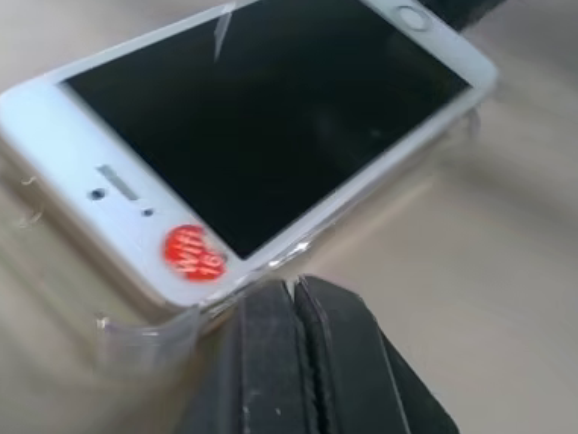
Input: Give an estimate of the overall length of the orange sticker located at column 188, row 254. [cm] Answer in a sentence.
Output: My estimate is 1.3 centimeters.
